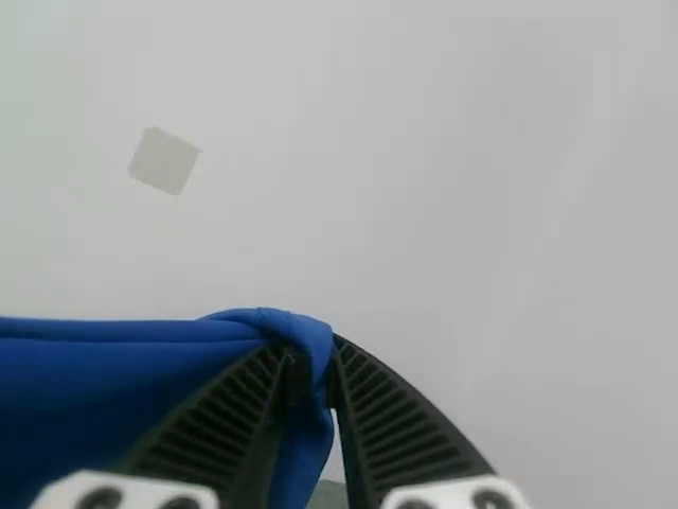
**Question:** Work out how far the spot at pixel x=396, y=190 is from the camera's viewpoint.
**Answer:** Approximately 62.8 centimeters

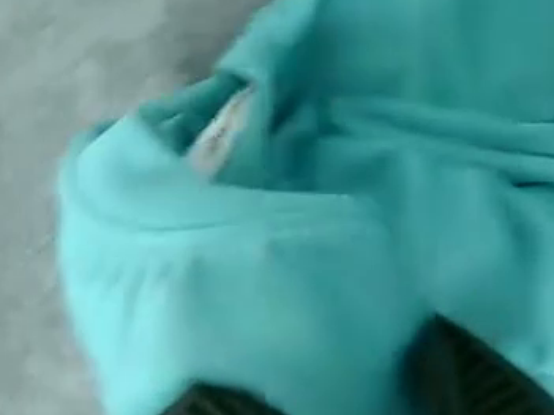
**Question:** Work out how far the teal shirt at x=524, y=172 is from the camera's viewpoint.
**Answer:** Approximately 16.9 centimeters

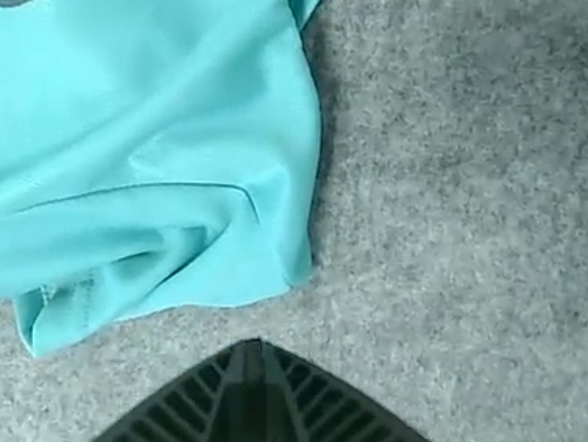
**Question:** Work out how far the spot at pixel x=426, y=178 is from the camera's viewpoint.
**Answer:** Approximately 23.1 centimeters

